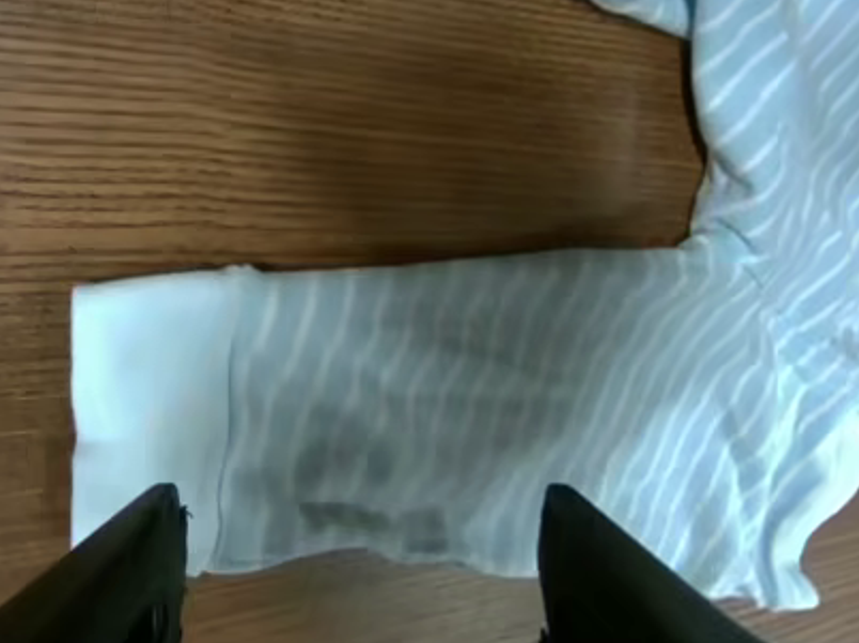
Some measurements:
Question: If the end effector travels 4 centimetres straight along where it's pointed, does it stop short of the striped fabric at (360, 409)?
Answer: Yes

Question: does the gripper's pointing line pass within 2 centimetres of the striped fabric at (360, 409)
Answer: No

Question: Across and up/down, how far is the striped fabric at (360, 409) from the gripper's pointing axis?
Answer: Left: 0.2 centimetres, down: 4.2 centimetres

